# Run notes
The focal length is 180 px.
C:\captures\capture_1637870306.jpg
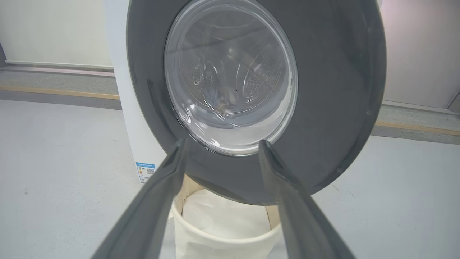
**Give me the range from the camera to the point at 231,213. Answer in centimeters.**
Around 52.3 cm.

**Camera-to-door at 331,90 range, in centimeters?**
Depth: 21.8 cm.

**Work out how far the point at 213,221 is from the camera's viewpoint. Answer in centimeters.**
It's roughly 49.8 cm from the lens.

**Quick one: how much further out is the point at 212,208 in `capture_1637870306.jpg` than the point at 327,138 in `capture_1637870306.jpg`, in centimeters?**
My estimate is 29.3 cm.

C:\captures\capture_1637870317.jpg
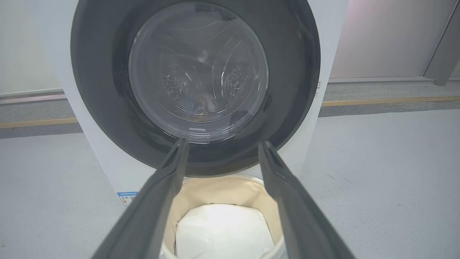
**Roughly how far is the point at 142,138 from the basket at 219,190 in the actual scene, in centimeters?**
roughly 27.1 cm

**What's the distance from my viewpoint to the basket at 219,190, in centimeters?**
The basket at 219,190 sits about 52.6 cm away.

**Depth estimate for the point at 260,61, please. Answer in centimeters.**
Somewhere near 35.3 cm.

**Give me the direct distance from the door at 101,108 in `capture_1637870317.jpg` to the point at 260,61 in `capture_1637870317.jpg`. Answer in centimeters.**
Straight line: 32.8 cm.

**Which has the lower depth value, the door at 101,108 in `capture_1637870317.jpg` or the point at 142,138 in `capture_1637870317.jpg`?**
That's the door at 101,108 in `capture_1637870317.jpg`.

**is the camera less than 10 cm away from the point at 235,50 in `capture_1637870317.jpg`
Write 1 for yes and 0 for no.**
0

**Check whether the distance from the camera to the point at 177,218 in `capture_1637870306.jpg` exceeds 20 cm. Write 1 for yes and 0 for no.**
1

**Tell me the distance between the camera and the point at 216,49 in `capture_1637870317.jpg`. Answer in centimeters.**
I'd say 35.5 cm.

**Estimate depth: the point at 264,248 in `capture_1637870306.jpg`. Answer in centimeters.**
39.5 cm from the camera.

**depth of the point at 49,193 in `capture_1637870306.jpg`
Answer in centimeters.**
Around 60.4 cm.

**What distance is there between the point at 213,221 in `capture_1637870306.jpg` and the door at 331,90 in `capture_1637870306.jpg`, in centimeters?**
I get 45.8 cm.

